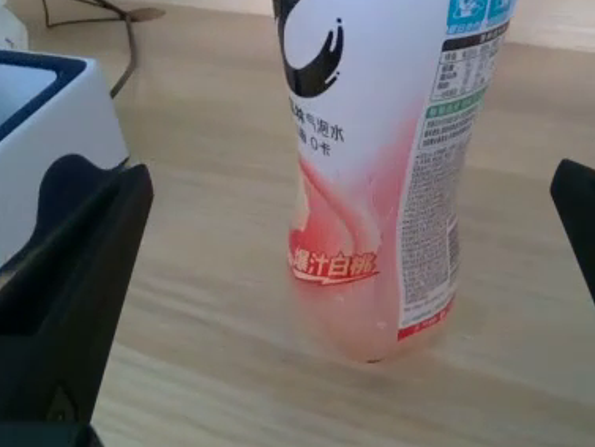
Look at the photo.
Pixel <2, 97> sits 26.3 cm from the camera.
The straight-line distance between pixel <346, 122> and pixel <351, 59> is 1.8 cm.
Along the camera's viewing axis, pixel <346, 122> is 13.3 cm out.
The 3D distance between pixel <2, 97> and pixel <466, 240> comes to 24.3 cm.
